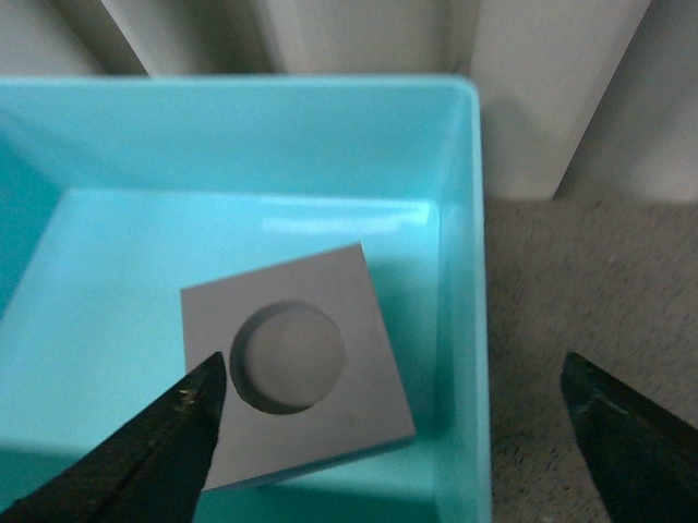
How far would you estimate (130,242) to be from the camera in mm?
321

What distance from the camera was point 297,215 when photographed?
317 millimetres

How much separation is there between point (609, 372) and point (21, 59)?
386 millimetres

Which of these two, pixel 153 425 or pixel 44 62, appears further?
pixel 44 62

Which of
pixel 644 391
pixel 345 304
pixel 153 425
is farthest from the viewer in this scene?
pixel 644 391

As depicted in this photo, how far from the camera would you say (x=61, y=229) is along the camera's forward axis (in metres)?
0.333

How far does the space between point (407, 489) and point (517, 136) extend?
0.698 ft

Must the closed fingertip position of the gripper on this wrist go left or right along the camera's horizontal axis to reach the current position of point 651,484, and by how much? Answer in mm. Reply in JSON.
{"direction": "right", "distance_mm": 45}

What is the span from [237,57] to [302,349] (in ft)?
0.638

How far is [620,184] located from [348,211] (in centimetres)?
20.1

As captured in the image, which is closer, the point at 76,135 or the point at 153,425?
the point at 153,425

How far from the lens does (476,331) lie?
0.165 m

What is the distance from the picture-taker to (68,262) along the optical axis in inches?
12.56

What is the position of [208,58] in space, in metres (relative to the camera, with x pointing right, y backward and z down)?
(-0.085, -0.259, -0.125)

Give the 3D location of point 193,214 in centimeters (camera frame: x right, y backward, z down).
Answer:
(-11.8, -32.7, -4.0)

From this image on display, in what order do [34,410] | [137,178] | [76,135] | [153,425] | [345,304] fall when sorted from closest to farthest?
[153,425] < [345,304] < [34,410] < [76,135] < [137,178]

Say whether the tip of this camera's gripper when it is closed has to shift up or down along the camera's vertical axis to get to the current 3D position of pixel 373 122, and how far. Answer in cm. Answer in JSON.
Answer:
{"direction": "up", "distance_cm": 10.7}

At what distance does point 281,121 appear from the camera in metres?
0.261

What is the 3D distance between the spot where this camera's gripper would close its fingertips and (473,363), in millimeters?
77

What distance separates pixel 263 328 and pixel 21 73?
22.1 cm

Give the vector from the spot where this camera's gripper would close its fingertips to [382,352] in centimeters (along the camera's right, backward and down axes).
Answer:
(0.6, -8.3, 1.4)

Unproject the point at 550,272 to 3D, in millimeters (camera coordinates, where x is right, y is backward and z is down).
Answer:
(130, -281, 4)

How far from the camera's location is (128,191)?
1.123ft

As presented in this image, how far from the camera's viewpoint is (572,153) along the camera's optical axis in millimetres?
271

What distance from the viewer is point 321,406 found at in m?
0.176

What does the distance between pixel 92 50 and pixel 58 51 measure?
1.8 centimetres
